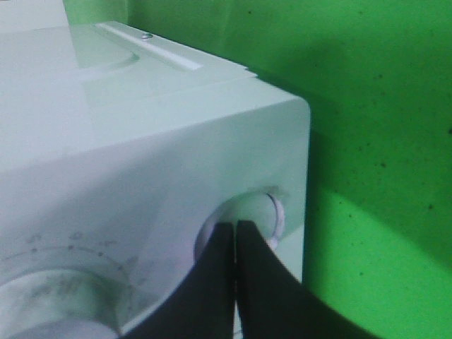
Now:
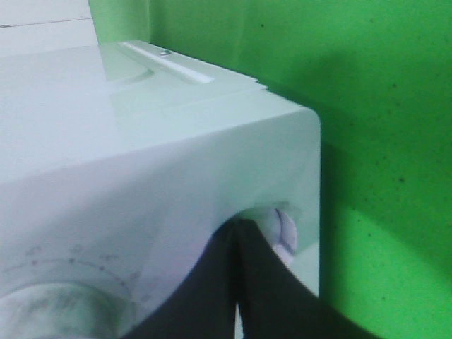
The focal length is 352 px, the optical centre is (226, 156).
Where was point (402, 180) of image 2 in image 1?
[384, 165]
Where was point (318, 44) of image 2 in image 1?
[306, 32]
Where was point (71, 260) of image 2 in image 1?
[71, 247]
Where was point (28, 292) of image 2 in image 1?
[28, 279]
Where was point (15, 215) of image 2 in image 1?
[14, 204]
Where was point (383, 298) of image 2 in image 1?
[361, 274]
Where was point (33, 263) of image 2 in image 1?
[33, 250]
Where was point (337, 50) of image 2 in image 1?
[325, 39]
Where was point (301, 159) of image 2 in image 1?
[291, 146]
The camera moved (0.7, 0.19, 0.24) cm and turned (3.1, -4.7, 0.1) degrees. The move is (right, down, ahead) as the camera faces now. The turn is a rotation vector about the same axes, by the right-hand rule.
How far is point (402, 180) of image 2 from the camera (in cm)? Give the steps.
Match in image 1: (384, 165)
Lens distortion: small
With the camera's turn undone = (384, 165) rotated by (-3.1, 4.7, -0.1) degrees = (421, 185)
Parallax in x = 421 - 402 = 19 px
Pixels from centre = 421 - 226 = 195 px
Depth = (focal length * move right - pixels from centre * move ahead) / parallax = (352 * 0.7 - 195 * 0.24) / 19 = (246.4 - 46.8) / 19 = 199.6 / 19 = 10.5 cm
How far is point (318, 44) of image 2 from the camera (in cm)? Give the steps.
Match in image 1: (306, 32)
Lens distortion: small
With the camera's turn undone = (306, 32) rotated by (-3.1, 4.7, -0.1) degrees = (335, 50)
Parallax in x = 335 - 318 = 17 px
Pixels from centre = 335 - 226 = 109 px
Depth = (focal length * move right - pixels from centre * move ahead) / parallax = (352 * 0.7 - 109 * 0.24) / 17 = (246.4 - 26.16) / 17 = 220.24 / 17 = 13.0 cm
